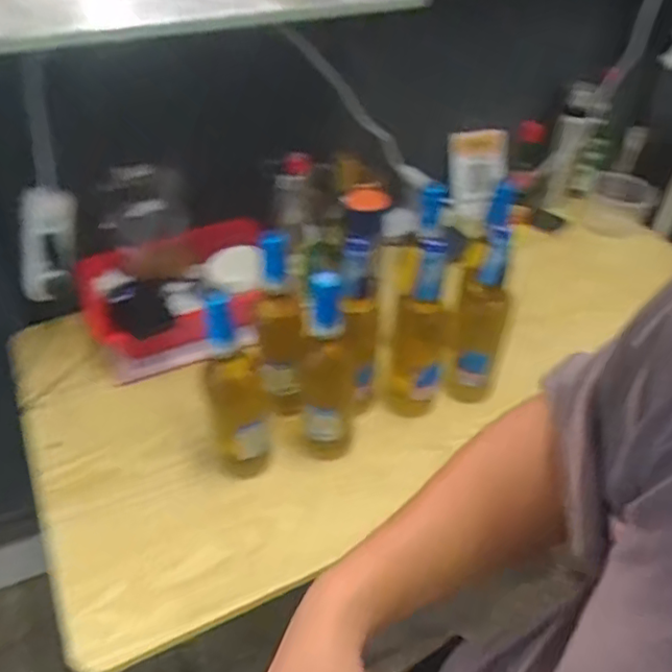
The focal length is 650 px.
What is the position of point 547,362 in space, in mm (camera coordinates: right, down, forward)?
(318, 40, 975)

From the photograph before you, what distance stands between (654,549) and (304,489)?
0.615 meters

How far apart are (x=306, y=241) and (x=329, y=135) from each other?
6.98 inches

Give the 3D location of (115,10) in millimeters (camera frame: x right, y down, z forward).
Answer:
(-311, -458, 914)

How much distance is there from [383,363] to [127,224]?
49.3cm

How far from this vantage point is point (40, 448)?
2.933ft

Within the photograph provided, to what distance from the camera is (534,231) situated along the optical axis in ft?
3.972

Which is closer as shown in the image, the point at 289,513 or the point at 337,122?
the point at 289,513

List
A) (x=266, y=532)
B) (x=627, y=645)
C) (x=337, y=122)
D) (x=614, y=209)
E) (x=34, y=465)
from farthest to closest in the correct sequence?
(x=614, y=209)
(x=337, y=122)
(x=34, y=465)
(x=266, y=532)
(x=627, y=645)

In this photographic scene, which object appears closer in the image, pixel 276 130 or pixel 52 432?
pixel 52 432

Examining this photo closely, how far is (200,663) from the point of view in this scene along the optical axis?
53.00 inches

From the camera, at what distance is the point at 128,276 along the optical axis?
3.588ft

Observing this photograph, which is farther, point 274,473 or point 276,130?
point 276,130

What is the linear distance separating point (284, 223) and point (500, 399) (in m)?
0.445

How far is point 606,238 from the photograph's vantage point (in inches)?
50.46

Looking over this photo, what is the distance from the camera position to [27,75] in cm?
80.7

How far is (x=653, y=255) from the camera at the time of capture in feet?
4.210

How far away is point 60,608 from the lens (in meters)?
0.729

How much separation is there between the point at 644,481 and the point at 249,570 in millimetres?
585

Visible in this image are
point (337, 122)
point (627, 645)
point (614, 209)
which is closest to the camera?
point (627, 645)

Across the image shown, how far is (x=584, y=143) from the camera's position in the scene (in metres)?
1.269

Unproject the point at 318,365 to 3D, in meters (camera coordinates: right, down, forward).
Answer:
(-0.020, 0.034, 0.748)

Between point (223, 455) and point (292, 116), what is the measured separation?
537mm
